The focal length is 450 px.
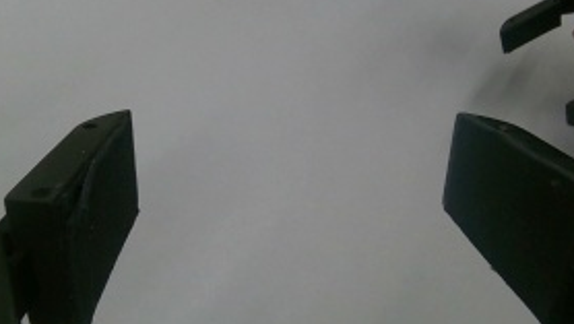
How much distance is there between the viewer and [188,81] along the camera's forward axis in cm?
26.9

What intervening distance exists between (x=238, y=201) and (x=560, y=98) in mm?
291

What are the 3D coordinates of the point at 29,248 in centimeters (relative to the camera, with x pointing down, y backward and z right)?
(1.3, -6.6, -3.9)

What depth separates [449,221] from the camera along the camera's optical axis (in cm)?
27.5

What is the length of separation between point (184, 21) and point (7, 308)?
0.892ft

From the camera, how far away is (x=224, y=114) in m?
0.264

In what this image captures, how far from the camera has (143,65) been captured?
0.870 ft

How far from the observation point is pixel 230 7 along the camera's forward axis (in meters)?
0.317

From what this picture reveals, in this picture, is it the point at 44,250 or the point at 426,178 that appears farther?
the point at 426,178

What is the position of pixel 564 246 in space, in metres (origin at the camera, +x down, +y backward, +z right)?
(0.013, -0.077, 0.044)

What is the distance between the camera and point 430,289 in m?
0.246

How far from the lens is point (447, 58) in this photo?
36.1 cm

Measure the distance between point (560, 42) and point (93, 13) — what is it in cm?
39.9

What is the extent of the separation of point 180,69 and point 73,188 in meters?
0.217

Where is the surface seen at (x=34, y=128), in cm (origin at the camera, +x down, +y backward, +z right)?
(-1.7, -22.1, -13.2)

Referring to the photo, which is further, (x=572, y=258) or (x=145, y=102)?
(x=145, y=102)

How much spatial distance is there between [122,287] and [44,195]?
0.146m

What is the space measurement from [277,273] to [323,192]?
5.6cm

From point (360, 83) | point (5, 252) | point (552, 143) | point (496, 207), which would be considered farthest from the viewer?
point (552, 143)

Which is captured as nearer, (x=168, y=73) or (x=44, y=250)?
(x=44, y=250)

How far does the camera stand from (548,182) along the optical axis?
0.080m

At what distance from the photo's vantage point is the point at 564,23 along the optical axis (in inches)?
17.26

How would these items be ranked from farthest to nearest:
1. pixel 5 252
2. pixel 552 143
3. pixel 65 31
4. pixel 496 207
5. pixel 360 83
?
pixel 552 143, pixel 360 83, pixel 65 31, pixel 496 207, pixel 5 252
